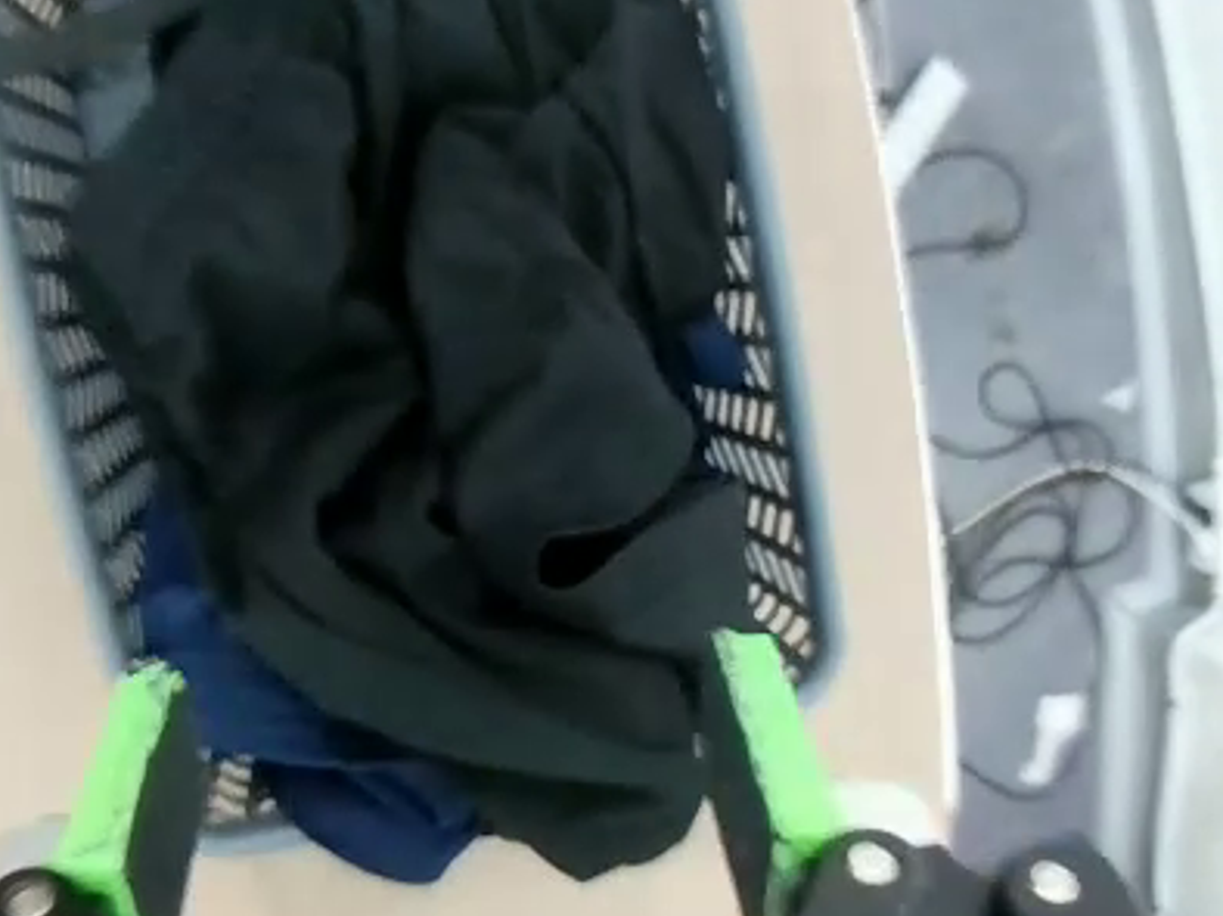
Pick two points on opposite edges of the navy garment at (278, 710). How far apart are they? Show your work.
Actual span ≈ 12.5 cm
Opposite edges: (144, 574), (441, 874)
Apparent span = sqrt((441 - 144)^2 + (874 - 574)^2) = 422 px
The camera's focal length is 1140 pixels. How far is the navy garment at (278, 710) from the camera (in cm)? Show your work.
Distance = focal length * actual span / apparent span = 1140 * 12.5 / 422 = 33.8 cm
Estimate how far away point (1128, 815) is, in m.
1.587
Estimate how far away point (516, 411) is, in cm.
26.6
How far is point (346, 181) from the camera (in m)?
0.285
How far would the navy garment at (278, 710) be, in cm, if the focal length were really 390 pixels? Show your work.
Distance = focal length * actual span / apparent span = 390 * 12.5 / 422 = 11.6 cm
